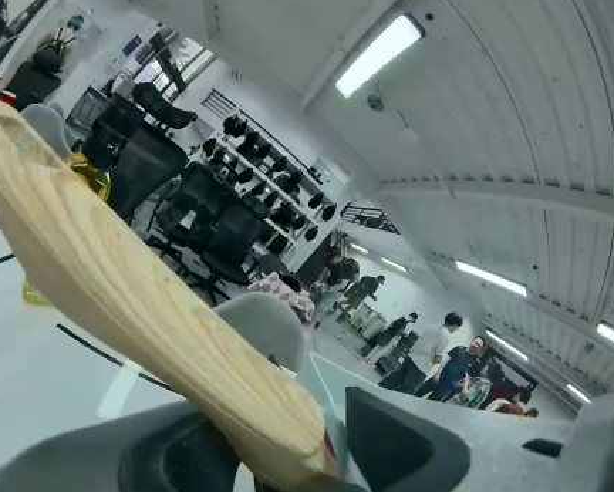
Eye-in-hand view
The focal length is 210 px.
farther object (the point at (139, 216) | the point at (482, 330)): the point at (482, 330)
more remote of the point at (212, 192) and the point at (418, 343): the point at (418, 343)
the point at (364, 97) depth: 2.4 m
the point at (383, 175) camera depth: 3.6 m
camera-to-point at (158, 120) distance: 0.8 m
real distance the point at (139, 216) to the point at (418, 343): 3.7 m
